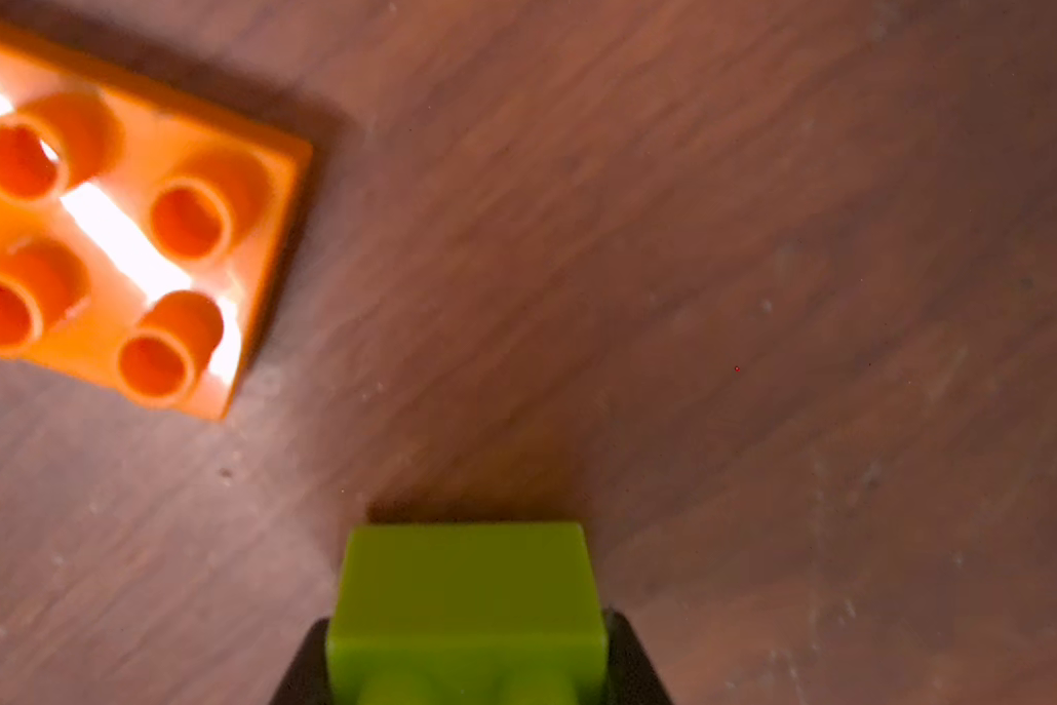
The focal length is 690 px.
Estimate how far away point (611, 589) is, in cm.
10.6
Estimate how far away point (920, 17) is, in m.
0.080
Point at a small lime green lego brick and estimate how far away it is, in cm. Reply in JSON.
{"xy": [465, 640], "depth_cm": 7.8}
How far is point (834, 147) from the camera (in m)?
0.085
